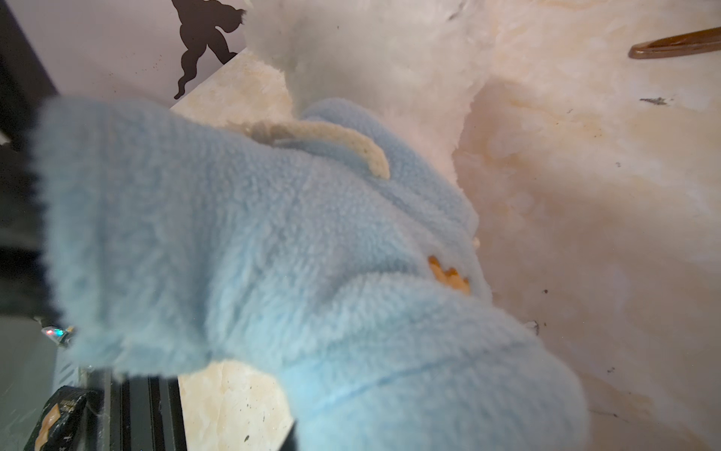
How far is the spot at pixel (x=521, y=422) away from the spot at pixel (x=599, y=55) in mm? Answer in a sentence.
It's about 294 mm.
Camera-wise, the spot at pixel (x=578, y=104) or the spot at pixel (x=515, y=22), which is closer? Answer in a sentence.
It looks like the spot at pixel (x=578, y=104) is nearer.
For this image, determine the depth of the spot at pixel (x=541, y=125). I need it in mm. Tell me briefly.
Estimated at 202 mm.
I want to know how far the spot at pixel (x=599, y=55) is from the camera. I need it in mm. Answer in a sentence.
It's about 213 mm away.
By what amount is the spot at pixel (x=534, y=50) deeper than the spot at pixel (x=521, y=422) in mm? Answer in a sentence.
The spot at pixel (x=534, y=50) is farther by 195 mm.
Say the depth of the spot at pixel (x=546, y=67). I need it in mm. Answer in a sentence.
I'd estimate 226 mm.
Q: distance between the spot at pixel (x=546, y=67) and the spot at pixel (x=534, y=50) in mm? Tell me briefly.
Around 26 mm.
